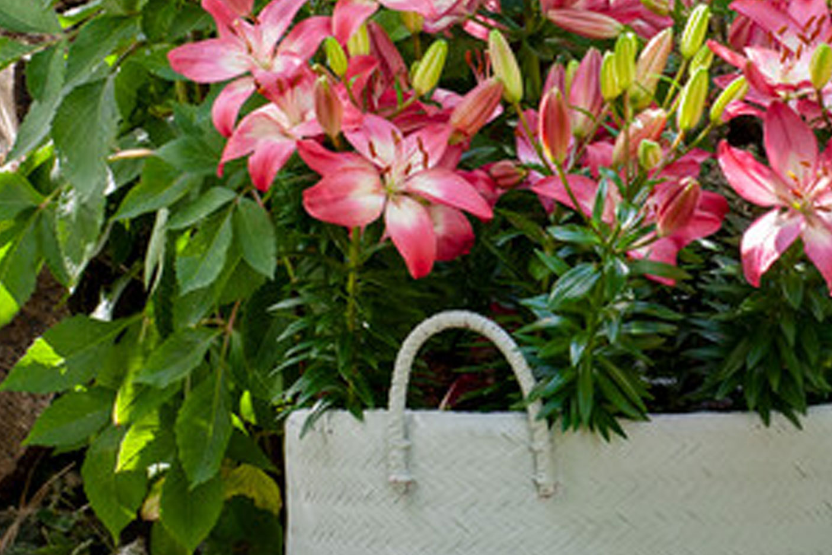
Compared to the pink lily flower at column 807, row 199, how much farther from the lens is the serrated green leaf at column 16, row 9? About 1.1 feet further away.
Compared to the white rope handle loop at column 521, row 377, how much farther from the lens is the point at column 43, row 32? About 0.9 feet further away.
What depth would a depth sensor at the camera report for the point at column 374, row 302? That's 6.0 feet.
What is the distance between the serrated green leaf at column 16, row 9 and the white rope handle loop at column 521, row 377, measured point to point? I get 1.9 feet.
